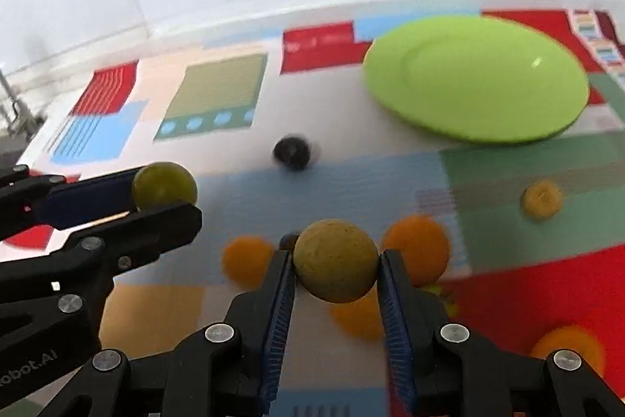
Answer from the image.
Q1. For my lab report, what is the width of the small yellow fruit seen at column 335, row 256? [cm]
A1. 2.6

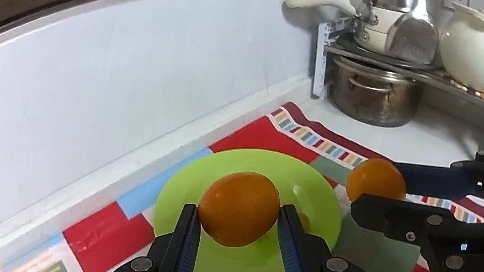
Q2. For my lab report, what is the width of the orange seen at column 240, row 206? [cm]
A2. 3.4

